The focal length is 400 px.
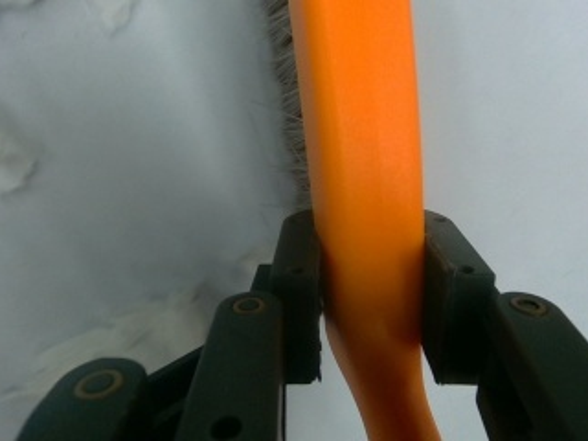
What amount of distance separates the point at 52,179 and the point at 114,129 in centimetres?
2.6

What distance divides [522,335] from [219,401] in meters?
0.047

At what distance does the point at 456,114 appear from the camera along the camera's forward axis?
15.7 centimetres

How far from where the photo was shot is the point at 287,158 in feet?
0.489

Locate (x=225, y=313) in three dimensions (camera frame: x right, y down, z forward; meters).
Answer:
(-0.012, 0.016, 0.070)

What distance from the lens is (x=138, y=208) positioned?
0.144 metres

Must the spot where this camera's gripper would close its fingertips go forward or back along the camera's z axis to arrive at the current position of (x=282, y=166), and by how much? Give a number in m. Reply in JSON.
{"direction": "forward", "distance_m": 0.038}

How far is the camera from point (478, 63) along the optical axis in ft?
0.509

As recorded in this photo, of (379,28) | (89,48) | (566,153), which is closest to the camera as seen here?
(379,28)

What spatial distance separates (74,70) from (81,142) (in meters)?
0.023

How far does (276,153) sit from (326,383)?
0.321ft

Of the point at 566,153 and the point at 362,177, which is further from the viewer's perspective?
the point at 566,153

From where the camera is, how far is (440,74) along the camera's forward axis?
0.153 m

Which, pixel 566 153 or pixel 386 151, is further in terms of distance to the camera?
pixel 566 153

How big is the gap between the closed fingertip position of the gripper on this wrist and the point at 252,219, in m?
0.052

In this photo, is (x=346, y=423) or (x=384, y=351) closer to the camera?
(x=384, y=351)

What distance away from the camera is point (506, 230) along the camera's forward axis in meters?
0.170

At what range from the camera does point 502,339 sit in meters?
0.063

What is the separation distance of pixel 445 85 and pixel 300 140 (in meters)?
0.063

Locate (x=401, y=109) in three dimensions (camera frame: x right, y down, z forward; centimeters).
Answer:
(2.2, -2.2, 7.8)

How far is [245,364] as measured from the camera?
5.8 cm

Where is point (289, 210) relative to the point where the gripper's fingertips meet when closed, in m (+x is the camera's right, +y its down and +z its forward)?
(-0.020, -0.010, 0.041)

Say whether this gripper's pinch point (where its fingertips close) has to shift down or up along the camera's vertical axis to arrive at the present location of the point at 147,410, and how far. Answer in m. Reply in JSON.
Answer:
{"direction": "down", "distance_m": 0.021}

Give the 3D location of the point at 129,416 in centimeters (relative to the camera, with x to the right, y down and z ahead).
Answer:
(-2.1, 2.5, 5.3)

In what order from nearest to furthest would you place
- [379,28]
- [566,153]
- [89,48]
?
[379,28] → [89,48] → [566,153]

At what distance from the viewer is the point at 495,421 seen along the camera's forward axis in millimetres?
67
